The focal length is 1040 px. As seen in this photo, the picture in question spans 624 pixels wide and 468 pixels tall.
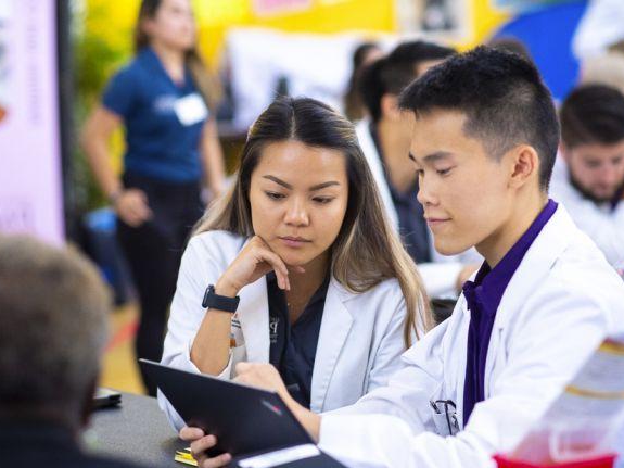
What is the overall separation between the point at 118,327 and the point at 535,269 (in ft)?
18.0

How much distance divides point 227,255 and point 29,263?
1.27 m

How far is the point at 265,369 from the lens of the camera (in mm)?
1656

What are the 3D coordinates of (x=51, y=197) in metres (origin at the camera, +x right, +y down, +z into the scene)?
(-1.37, -0.19, 5.41)

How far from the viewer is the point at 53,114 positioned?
5384 millimetres

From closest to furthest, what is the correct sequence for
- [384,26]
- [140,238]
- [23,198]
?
[140,238]
[23,198]
[384,26]

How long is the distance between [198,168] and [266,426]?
3.10 metres

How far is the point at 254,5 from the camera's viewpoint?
25.6 ft

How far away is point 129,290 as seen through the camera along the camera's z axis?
25.0 ft

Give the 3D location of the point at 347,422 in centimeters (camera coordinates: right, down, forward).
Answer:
(5, 28, 153)

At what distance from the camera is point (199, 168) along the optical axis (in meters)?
4.56

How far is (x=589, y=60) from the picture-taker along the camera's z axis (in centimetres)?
498

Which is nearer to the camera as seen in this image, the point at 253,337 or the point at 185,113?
the point at 253,337

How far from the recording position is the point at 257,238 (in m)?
2.18

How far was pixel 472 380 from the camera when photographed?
178 cm

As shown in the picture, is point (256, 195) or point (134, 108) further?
point (134, 108)

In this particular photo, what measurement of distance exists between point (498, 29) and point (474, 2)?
0.28 meters

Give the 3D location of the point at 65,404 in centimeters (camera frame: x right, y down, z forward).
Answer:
(-25, 17, 104)

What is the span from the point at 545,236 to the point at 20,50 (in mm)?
4076

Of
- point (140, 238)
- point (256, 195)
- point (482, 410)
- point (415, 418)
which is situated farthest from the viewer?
point (140, 238)

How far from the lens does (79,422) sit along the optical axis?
110 centimetres

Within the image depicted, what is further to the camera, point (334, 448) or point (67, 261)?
point (334, 448)

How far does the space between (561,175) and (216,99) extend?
5.80 feet
